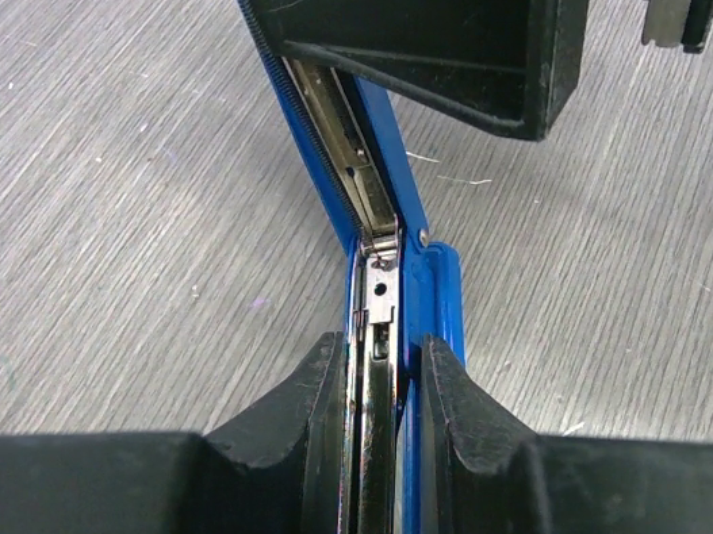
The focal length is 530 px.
distance camera point (407, 358)
Measure in cm. Return JSON.
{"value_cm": 14.1}
Please report the distance between the lens and point (402, 92). Measure in cm. Return JSON.
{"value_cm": 10.3}
Please compute the straight-line distance between point (41, 181) and point (402, 92). Measure in cm. Return JSON.
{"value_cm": 17.3}
Point (380, 56) closer than point (150, 285)? Return JSON.
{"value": true}
how far away is point (441, 2) from the camera in this shot
Measure in cm. Return JSON.
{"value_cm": 9.1}
